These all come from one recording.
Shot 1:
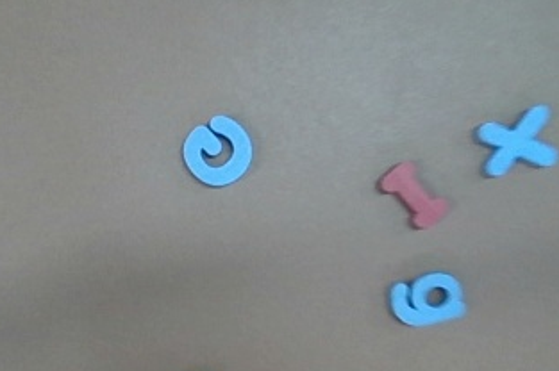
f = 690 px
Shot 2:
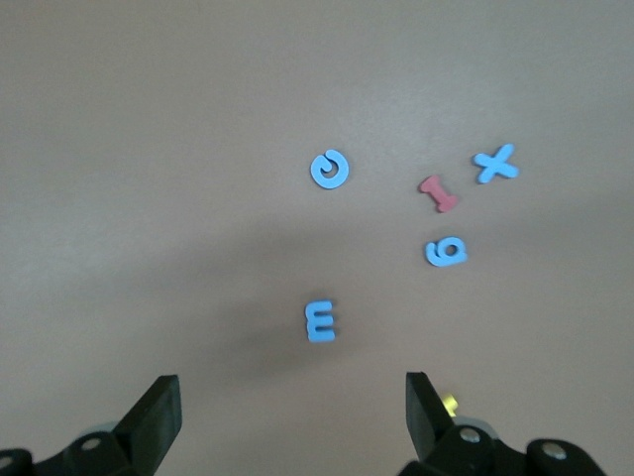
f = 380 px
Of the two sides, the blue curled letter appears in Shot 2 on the right.
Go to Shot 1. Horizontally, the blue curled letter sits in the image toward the right.
